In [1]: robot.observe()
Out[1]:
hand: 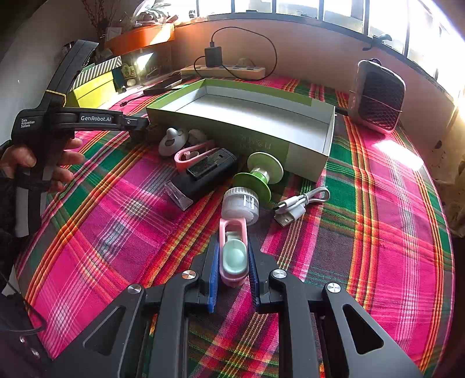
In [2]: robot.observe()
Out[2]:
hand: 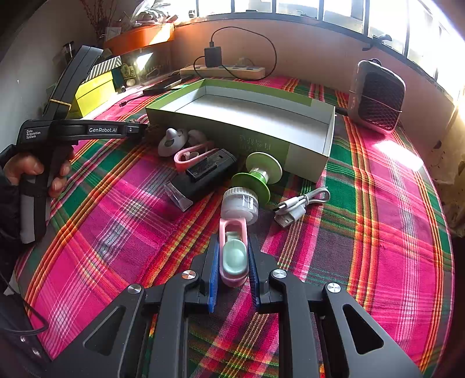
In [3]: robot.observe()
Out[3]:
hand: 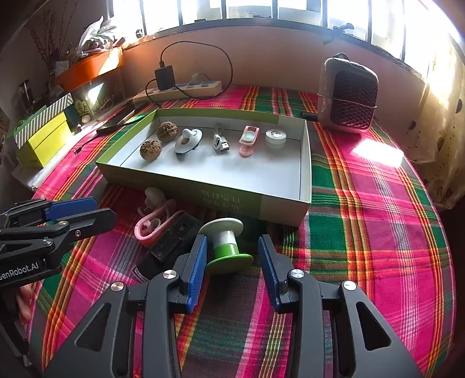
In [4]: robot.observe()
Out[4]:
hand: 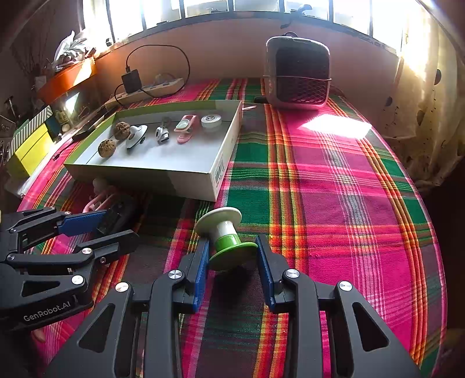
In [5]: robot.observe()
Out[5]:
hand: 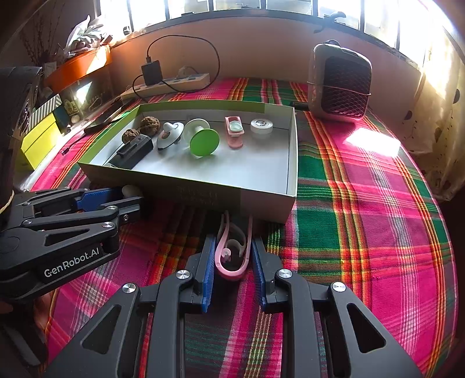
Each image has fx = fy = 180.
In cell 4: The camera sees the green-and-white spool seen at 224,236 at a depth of 4.2 inches.
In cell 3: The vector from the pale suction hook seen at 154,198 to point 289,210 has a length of 4.6 inches.
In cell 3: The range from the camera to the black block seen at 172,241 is 4.9 inches.
